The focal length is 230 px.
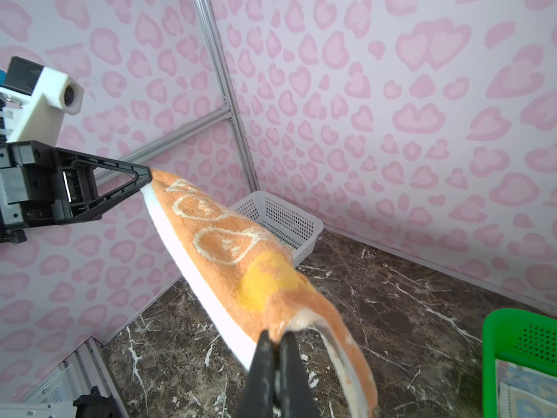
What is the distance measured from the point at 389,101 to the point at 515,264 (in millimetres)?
458

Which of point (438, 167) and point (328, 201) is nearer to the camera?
point (438, 167)

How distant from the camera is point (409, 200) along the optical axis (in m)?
0.632

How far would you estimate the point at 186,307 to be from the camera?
2.340 ft

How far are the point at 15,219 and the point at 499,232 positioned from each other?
2.604 feet

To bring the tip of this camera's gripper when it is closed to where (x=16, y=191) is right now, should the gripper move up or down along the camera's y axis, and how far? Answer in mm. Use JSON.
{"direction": "up", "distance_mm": 64}

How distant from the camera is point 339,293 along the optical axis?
65.2cm

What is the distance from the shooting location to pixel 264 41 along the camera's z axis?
661 millimetres

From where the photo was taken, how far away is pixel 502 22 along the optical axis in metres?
0.380

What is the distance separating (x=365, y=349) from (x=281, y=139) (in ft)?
2.039

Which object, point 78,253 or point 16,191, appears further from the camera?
point 78,253

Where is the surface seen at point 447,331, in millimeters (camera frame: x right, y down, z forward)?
(378, 257, 531)

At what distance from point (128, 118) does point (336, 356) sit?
2.465 feet

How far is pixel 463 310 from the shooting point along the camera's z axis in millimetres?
558

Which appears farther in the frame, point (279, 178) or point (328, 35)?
point (279, 178)

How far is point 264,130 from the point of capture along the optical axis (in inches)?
33.00

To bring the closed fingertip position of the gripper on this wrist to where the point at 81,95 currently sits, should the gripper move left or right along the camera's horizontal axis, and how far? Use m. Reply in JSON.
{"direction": "left", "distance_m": 0.209}

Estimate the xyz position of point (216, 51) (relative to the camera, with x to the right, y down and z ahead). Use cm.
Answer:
(-20.1, -47.6, 75.2)

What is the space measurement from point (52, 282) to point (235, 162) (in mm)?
652

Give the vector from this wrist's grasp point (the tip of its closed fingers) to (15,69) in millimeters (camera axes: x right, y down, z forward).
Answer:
(-237, -170, 115)

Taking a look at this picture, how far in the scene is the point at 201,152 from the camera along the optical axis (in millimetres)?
826

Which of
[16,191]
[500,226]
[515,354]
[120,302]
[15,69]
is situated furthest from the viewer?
[120,302]

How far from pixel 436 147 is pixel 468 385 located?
45.3 cm

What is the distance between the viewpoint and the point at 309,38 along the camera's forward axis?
1.903 feet

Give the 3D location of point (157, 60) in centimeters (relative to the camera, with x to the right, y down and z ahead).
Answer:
(-34.4, -39.3, 65.5)

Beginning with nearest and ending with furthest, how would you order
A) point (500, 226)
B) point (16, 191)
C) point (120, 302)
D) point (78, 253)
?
1. point (16, 191)
2. point (500, 226)
3. point (78, 253)
4. point (120, 302)

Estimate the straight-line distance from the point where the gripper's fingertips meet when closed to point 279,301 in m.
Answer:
0.016
